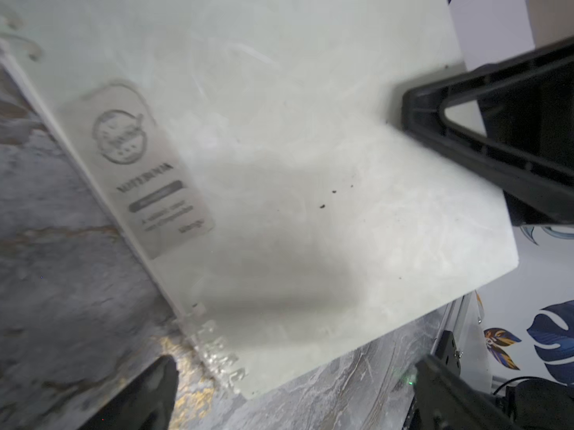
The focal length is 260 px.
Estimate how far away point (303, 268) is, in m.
0.121
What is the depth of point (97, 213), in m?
0.101
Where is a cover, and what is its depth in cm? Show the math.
Pixel: (295, 182)
Opposite edges: (103, 205), (451, 32)
Size in the image = sqrt((451 - 103)^2 + (205 - 32)^2) = 389 px
Physical size: about 15.6 cm
Depth = focal length * physical size / size in the image = 260 * 15.6 / 389 = 10.4 cm
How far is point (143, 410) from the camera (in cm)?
7.2
